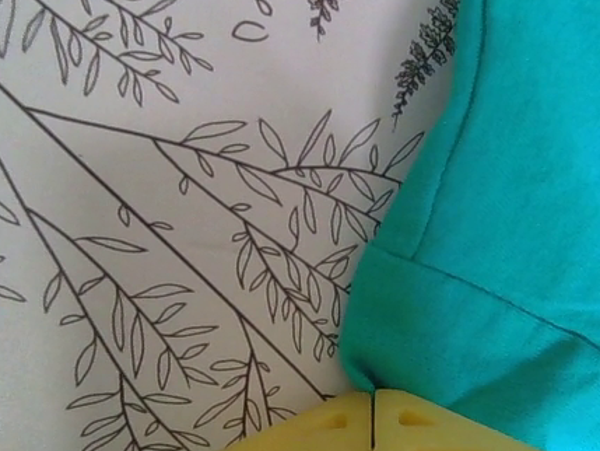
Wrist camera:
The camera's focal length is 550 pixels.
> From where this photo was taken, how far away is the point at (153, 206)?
Approx. 8.3 centimeters.
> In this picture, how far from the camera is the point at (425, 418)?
Approx. 7.9 centimeters.
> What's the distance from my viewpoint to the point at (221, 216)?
Approx. 8.5 centimeters.
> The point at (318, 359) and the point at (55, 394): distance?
Approx. 4.0 centimeters.
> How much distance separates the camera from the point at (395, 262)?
Approx. 8.9 centimeters.
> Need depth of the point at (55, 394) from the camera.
Approx. 8.4 centimeters.
